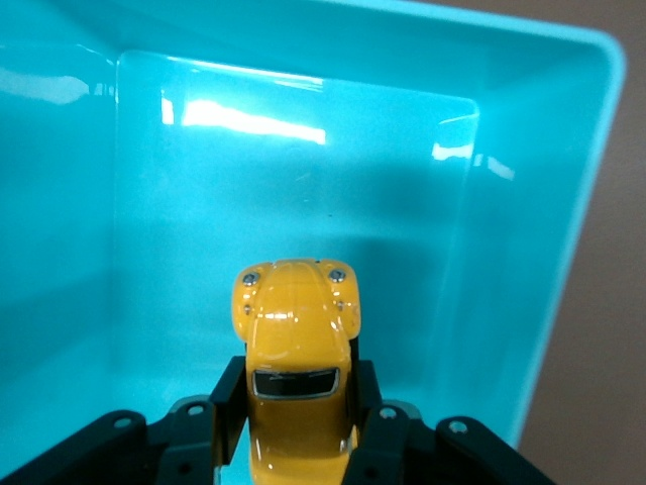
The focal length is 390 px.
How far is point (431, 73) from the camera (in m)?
0.203
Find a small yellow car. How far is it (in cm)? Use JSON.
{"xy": [297, 310], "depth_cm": 13.7}
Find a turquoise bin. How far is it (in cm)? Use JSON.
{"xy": [189, 141], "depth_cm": 23.8}
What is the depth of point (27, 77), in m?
0.167
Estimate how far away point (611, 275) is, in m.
0.266
